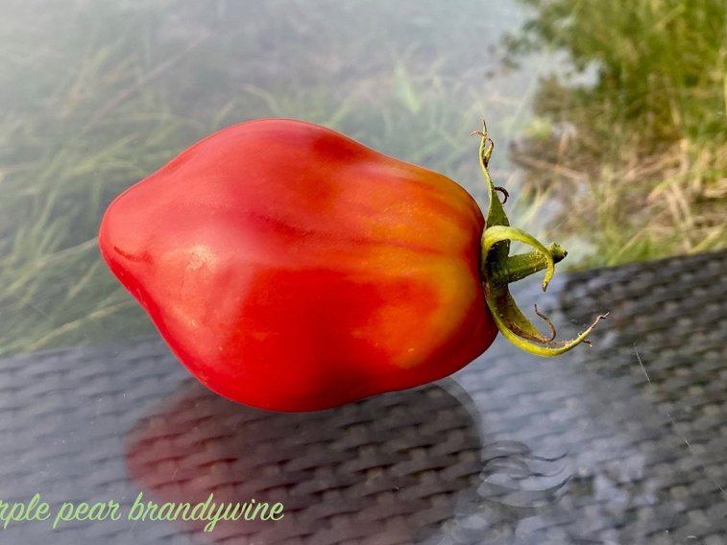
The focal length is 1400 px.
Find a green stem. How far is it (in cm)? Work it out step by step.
Pixel: (515, 272)
Edges: (474, 133), (545, 356)
Apparent size = √((545 - 474)² + (356 - 133)²) = 234 px
Real size ≈ 5.3 cm
Distance from the camera = focal length × real size / apparent size = 1400 × 5.3 / 234 = 31.7 cm
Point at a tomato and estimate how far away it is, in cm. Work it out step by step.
Pixel: (306, 265)
Edges: (103, 230), (552, 269)
Apparent size = √((552 - 103)² + (269 - 230)²) = 451 px
Real size ≈ 10.2 cm
Distance from the camera = focal length × real size / apparent size = 1400 × 10.2 / 451 = 31.7 cm
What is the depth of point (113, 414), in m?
0.350
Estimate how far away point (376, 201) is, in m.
0.317
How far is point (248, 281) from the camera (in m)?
0.310
